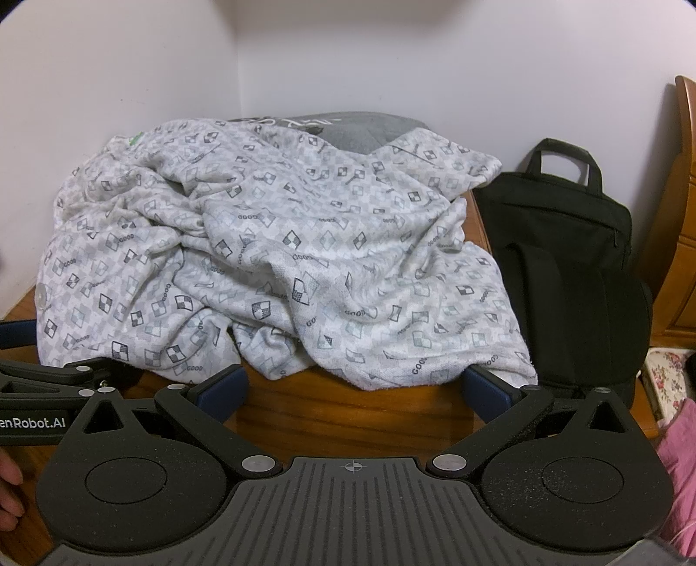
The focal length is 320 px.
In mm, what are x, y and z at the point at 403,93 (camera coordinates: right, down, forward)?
(82, -343, 473)

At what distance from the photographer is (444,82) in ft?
1.459

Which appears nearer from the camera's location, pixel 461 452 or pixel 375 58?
pixel 461 452

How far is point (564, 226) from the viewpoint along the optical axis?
47.4 centimetres

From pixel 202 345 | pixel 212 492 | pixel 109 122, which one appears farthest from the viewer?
pixel 109 122

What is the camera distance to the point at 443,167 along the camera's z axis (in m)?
0.254

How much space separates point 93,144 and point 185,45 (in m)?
0.226

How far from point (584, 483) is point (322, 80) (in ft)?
2.012

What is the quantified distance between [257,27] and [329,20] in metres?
0.137

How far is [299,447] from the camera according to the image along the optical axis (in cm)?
13.7

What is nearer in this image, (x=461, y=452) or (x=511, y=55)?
(x=461, y=452)

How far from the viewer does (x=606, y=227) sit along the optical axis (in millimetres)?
454

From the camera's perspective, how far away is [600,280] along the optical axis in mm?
412

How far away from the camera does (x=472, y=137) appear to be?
493 mm

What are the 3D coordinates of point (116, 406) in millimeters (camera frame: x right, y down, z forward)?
(-64, 29, 66)

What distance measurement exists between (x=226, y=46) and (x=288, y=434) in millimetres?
620

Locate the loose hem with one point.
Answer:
(435, 374)

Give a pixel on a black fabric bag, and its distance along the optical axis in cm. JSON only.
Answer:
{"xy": [566, 265], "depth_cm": 42.5}

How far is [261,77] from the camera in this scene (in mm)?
491
